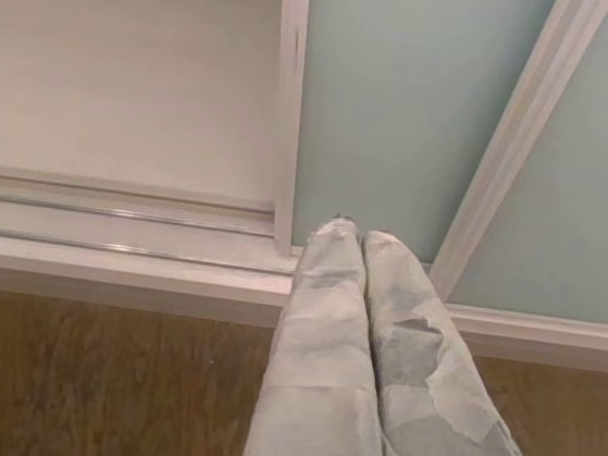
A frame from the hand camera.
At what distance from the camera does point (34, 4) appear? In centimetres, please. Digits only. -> 84.8
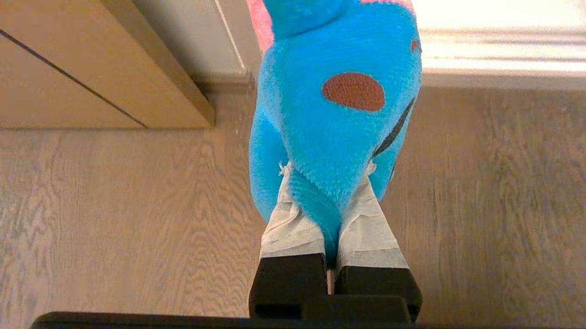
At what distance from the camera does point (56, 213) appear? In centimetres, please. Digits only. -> 67.6
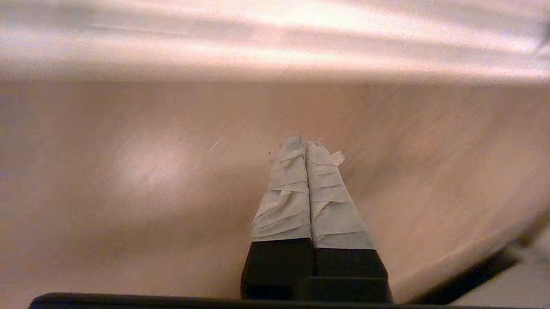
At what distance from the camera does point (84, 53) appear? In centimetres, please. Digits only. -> 22.8
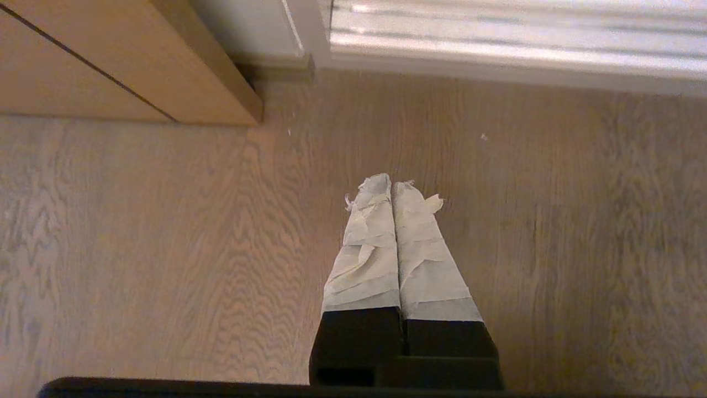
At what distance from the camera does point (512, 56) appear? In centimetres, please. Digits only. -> 58.9
